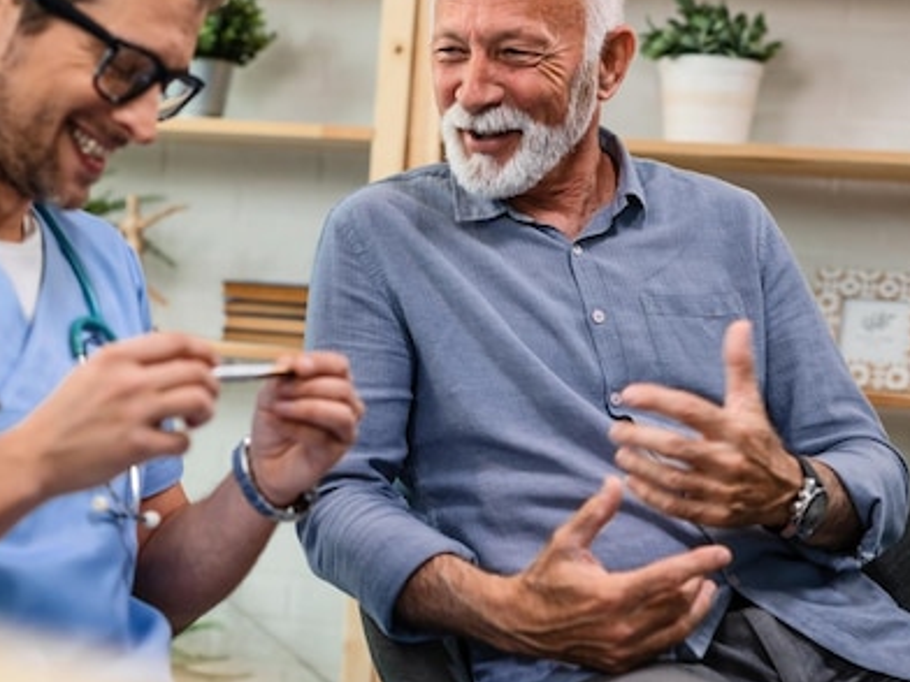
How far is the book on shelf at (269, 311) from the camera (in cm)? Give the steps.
Edge pixels: (223, 309), (306, 311)
Real size ≈ 17.7 cm
Size in the image = sqrt((306 - 223)^2 + (311 - 309)^2) = 83 px
Focal length ≈ 1850 px
Depth = focal length * real size / size in the image = 1850 * 17.7 / 83 = 394.5 cm
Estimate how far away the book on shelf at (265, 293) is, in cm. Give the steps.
Edge pixels: (223, 289), (307, 295)
Real size ≈ 18.0 cm
Size in the image = sqrt((307 - 223)^2 + (295 - 289)^2) = 84 px
Depth = focal length * real size / size in the image = 1850 * 18.0 / 84 = 396.4 cm
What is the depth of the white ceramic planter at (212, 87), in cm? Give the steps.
Edge pixels: (215, 58), (204, 117)
Real size ≈ 12.9 cm
Size in the image = sqrt((215 - 204)^2 + (117 - 58)^2) = 60 px
Depth = focal length * real size / size in the image = 1850 * 12.9 / 60 = 397.8 cm
